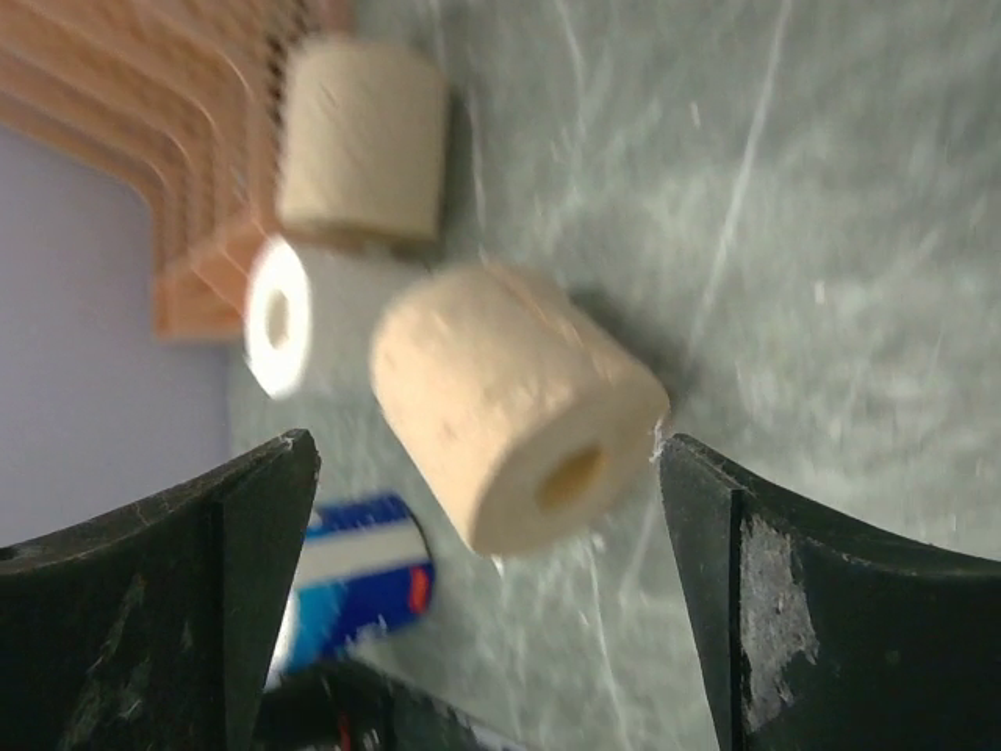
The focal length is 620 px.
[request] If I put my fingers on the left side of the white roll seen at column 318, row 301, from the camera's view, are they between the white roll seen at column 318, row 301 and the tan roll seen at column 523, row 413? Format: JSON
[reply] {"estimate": "no"}
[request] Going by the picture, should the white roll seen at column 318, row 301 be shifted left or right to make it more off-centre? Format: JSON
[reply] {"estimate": "left"}
